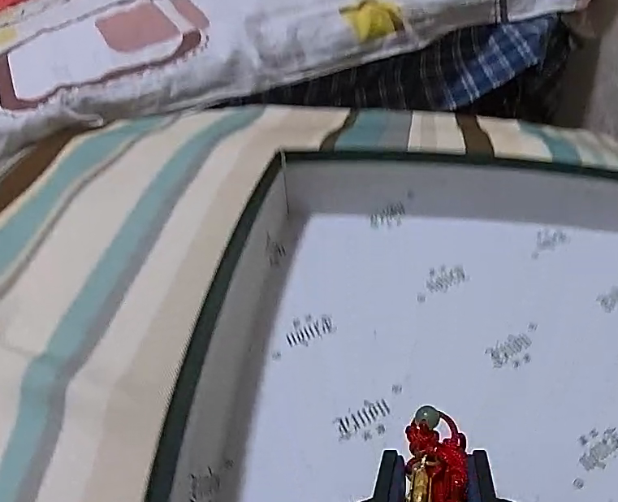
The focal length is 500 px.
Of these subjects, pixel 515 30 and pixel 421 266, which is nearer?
pixel 421 266

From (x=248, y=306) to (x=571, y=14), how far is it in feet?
2.83

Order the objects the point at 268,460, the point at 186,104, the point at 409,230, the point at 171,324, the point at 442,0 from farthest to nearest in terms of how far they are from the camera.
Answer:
the point at 442,0, the point at 186,104, the point at 409,230, the point at 171,324, the point at 268,460

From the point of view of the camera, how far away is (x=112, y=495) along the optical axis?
0.14 metres

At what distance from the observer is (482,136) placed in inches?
11.63

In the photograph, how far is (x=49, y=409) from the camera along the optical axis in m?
0.17

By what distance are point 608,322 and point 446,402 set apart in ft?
0.26

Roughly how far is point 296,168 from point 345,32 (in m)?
0.43

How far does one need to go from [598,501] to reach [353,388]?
87mm

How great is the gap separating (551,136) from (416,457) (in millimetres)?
272

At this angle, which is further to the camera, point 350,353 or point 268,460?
point 350,353

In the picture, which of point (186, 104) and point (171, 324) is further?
point (186, 104)

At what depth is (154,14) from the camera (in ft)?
1.86

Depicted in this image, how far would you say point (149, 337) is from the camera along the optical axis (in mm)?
189

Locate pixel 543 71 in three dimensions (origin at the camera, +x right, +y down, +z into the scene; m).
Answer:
(0.411, -0.354, 0.824)

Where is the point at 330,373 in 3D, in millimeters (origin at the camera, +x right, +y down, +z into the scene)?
(7, 41, 166)

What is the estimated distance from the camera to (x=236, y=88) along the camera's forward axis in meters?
0.53

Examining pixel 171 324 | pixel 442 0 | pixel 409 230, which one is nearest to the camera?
pixel 171 324

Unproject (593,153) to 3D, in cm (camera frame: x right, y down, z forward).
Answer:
(16.6, -6.5, 26.4)

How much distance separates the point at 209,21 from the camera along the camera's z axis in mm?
563

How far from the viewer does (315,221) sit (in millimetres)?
234

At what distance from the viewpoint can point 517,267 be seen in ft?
0.65

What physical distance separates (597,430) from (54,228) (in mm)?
282
